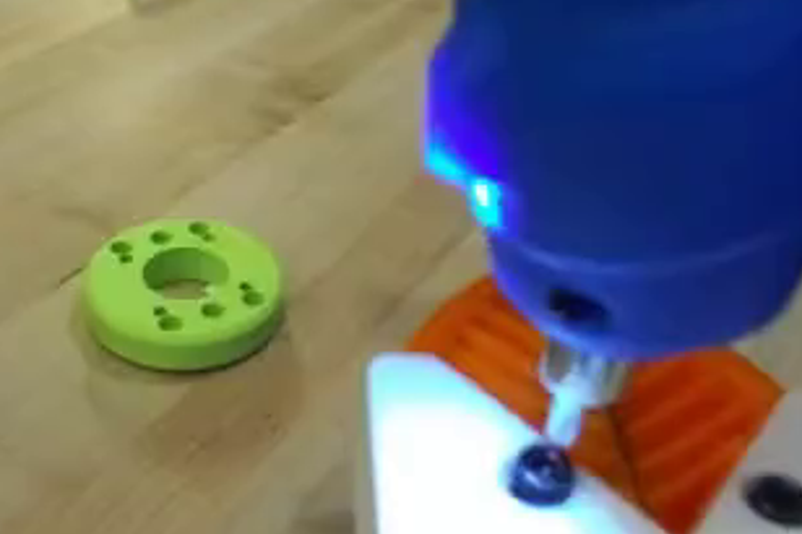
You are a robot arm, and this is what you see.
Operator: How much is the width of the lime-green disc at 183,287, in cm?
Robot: Best guess: 8.5 centimetres.
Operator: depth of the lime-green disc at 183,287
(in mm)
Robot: Maybe 437 millimetres.
